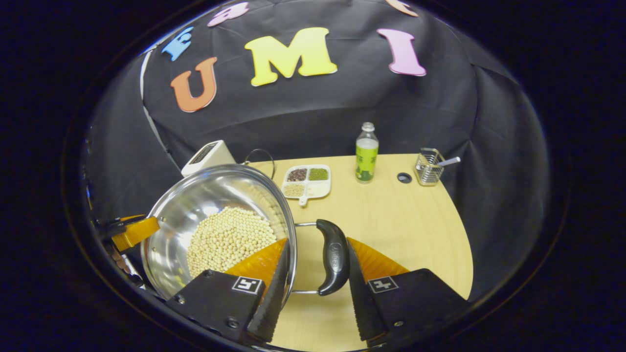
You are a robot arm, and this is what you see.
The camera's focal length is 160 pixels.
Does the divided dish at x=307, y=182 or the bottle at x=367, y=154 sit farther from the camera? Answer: The divided dish
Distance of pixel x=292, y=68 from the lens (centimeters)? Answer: 47.0 cm
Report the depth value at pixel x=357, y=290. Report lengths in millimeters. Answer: 68 mm
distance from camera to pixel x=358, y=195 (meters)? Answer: 0.470 m
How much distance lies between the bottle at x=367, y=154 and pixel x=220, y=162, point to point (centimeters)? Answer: 52.7 cm
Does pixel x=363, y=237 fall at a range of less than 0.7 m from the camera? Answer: Yes
